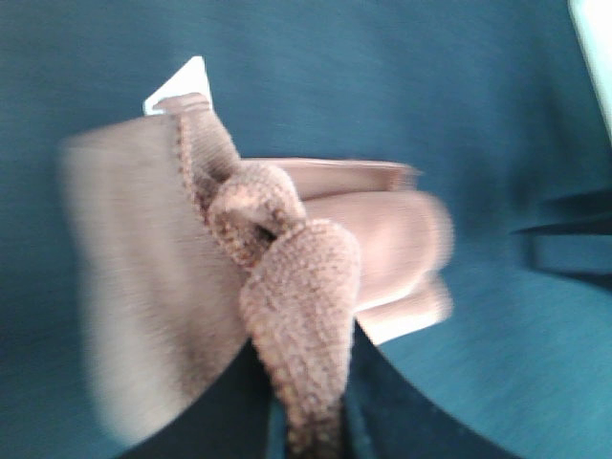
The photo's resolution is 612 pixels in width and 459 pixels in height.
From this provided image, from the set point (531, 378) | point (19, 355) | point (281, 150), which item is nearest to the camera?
point (19, 355)

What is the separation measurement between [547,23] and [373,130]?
0.220m

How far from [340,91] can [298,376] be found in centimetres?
22.8

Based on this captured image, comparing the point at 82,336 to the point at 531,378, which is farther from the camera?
the point at 531,378

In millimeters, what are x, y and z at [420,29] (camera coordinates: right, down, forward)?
(79, -122, 323)

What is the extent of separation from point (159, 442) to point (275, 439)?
0.050ft

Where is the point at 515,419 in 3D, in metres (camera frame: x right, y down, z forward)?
(0.143, 0.142, 0.322)

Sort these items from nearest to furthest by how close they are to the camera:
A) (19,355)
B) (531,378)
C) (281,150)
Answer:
(19,355)
(281,150)
(531,378)

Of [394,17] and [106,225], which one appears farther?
[394,17]

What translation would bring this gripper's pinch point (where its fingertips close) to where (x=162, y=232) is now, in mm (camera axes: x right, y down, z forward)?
(-61, -21, 81)

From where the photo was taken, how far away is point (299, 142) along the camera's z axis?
265 millimetres

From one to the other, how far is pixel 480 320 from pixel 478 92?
0.527 ft

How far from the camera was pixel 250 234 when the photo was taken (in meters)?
0.110

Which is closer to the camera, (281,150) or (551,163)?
(281,150)

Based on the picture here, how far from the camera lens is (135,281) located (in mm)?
201

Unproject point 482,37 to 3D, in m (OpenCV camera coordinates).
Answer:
(0.132, -0.127, 0.353)

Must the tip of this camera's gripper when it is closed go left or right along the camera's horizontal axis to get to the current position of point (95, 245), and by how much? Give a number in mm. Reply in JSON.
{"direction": "left", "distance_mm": 90}

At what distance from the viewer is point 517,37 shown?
1.229 ft

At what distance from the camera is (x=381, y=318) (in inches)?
10.76

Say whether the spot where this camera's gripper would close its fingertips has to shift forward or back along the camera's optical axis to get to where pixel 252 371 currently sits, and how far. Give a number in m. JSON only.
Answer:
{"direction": "back", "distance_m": 0.038}

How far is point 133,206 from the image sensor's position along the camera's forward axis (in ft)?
0.670

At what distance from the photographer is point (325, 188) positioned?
0.266 metres

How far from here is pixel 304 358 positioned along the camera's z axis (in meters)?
0.080

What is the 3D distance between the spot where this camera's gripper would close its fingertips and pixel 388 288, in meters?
0.153

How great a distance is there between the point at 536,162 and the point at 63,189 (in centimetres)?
32.8

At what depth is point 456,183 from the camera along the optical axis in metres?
0.319
